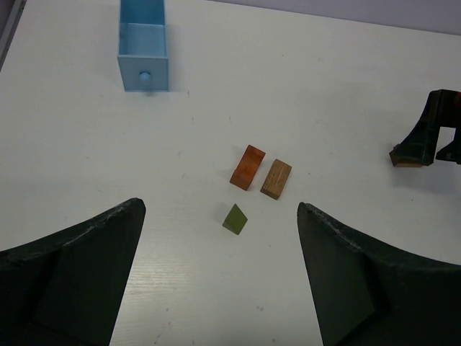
Report the 3D vector pointing from the gripper's fingertips to the tan-brown rectangle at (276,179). Axes: x right, y down, z forward. Units: millimeters.
=> (76, -10, 287)
